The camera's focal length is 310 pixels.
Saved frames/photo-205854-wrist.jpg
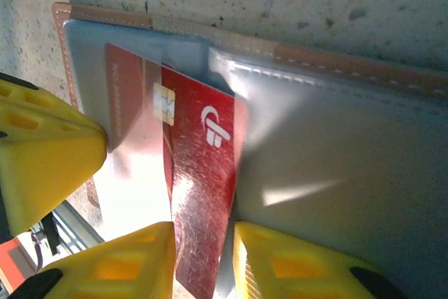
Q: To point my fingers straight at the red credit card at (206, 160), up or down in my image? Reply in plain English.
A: Nudge it up.
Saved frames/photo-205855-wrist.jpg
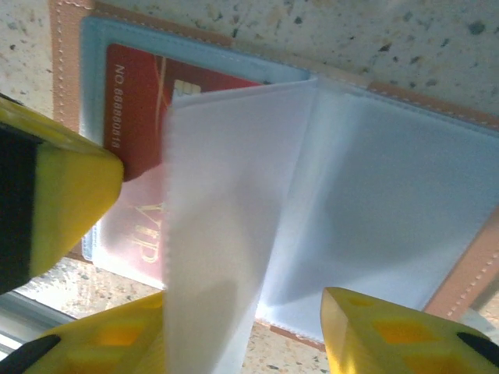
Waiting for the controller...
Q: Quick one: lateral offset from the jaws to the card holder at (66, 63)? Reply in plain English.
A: Just about 67 millimeters left.
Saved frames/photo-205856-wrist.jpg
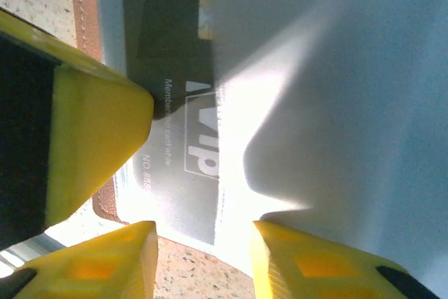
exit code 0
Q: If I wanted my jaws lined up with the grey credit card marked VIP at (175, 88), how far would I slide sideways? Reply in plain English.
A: About 9 millimeters left.
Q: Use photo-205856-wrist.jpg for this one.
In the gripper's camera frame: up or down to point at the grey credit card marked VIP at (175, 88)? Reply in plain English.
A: Move the hand up.
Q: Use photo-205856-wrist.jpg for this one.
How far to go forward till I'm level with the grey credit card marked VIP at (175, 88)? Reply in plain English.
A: About 20 millimeters.
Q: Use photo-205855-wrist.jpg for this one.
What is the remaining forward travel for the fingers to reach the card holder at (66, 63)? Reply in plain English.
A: The card holder at (66, 63): 47 millimeters.
